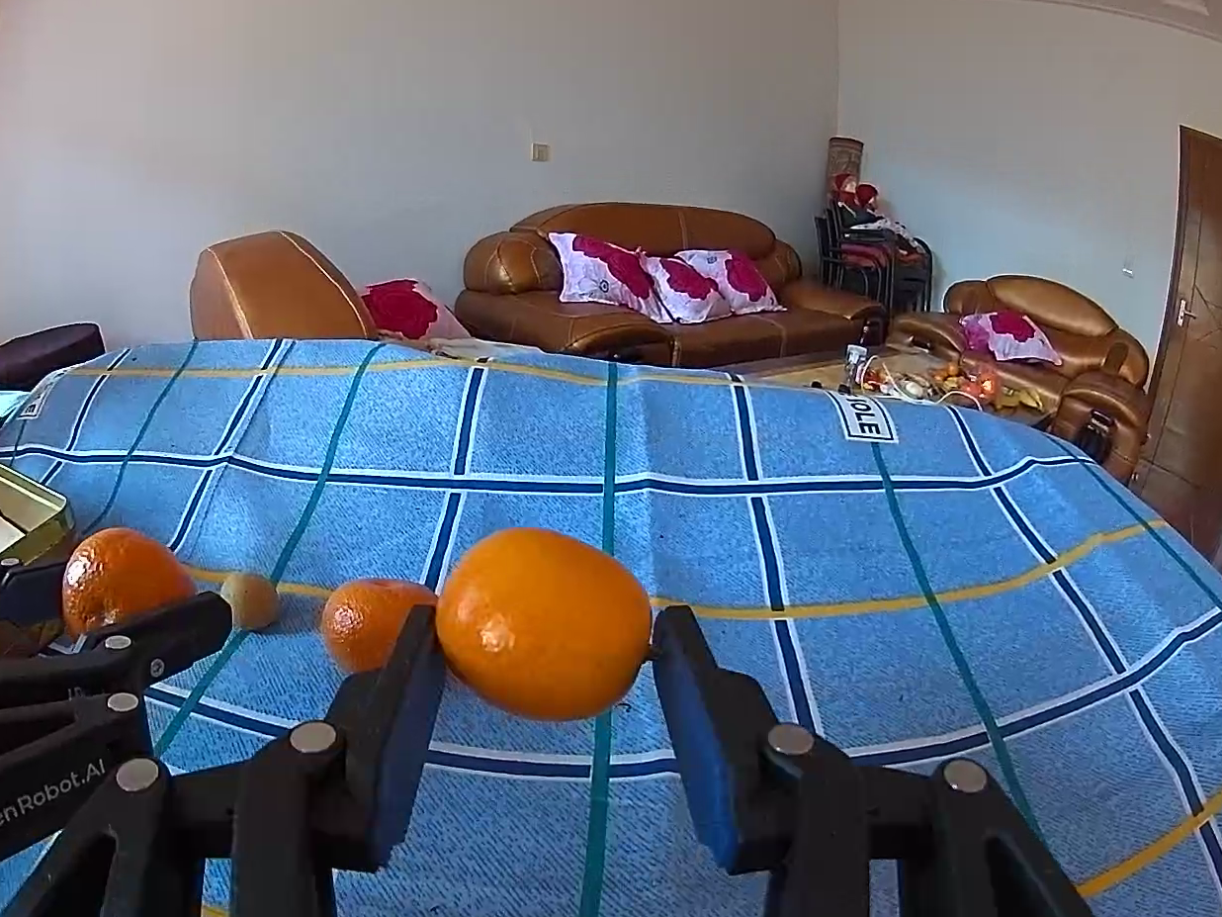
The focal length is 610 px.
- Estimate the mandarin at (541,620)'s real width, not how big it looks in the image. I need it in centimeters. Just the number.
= 3.8
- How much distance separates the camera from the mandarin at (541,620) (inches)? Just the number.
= 3.9
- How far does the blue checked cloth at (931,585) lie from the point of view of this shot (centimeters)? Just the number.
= 24.0
